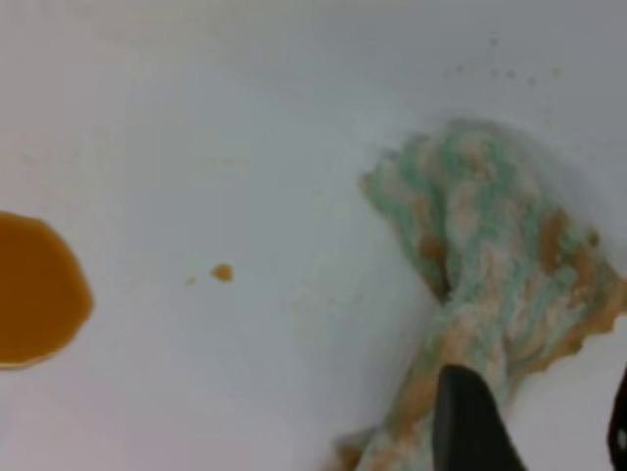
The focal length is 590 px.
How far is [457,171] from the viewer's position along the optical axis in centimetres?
20.8

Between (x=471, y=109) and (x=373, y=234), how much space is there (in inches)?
2.27

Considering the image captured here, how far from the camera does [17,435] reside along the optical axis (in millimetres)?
217

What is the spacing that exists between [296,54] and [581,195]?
11.6cm

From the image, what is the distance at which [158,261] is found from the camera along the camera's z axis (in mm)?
222

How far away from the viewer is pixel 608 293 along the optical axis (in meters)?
0.198

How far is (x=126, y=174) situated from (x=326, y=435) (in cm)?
12.1

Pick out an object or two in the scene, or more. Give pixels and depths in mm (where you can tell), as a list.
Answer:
- rag [490,256]
- puddle [34,289]: 216 mm

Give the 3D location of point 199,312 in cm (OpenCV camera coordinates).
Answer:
(-3.8, 2.2, 22.0)

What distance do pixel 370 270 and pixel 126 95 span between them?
0.113m

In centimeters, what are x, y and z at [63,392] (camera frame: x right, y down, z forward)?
(-8.7, 5.1, 21.7)

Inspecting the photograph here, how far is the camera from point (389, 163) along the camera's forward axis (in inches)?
8.62

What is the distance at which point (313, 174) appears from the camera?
0.734 feet

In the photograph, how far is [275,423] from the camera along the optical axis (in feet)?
0.705

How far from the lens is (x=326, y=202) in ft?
0.729
